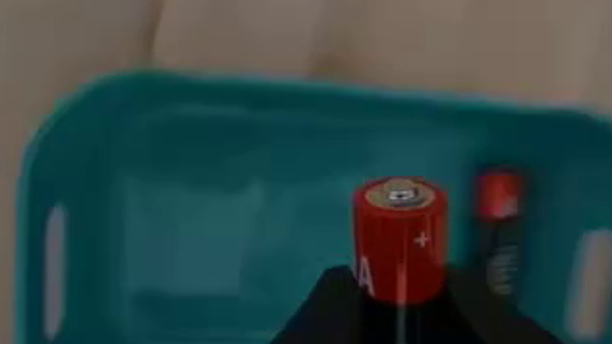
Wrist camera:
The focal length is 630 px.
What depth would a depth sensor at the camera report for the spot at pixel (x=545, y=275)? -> Somewhere near 196 millimeters.
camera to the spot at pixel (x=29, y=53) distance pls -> I'd estimate 184 millimeters.
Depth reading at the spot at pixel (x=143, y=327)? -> 199 millimeters.
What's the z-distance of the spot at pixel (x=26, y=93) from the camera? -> Roughly 186 millimeters from the viewpoint.
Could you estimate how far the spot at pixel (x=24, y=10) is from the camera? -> It's roughly 181 millimeters from the lens.
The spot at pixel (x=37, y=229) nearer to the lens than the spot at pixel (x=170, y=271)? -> yes
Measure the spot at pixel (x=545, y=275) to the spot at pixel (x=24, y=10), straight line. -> About 176 millimeters, straight-line.
